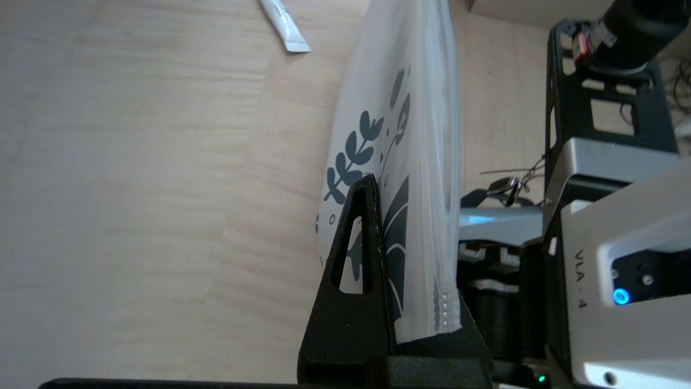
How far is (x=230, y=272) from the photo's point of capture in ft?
0.629

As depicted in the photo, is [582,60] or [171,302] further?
[582,60]

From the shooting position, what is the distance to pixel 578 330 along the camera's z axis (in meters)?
0.359

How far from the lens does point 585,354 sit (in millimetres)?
343

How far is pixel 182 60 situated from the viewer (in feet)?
0.797

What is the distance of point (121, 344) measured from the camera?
0.173 meters

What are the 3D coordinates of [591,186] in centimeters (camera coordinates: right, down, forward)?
(30.1, -1.6, 42.5)

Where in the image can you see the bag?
(416,108)

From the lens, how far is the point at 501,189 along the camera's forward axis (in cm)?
56.9

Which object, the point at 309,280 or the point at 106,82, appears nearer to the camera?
the point at 309,280

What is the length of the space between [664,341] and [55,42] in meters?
0.482

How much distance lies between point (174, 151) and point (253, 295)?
0.103m

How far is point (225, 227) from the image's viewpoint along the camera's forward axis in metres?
0.201

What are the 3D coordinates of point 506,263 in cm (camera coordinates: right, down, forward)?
(38.0, 15.1, 82.5)

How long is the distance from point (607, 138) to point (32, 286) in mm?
581

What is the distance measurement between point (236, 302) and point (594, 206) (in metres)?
0.376

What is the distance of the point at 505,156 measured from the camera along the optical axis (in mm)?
1198

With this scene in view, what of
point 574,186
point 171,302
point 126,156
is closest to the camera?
point 171,302
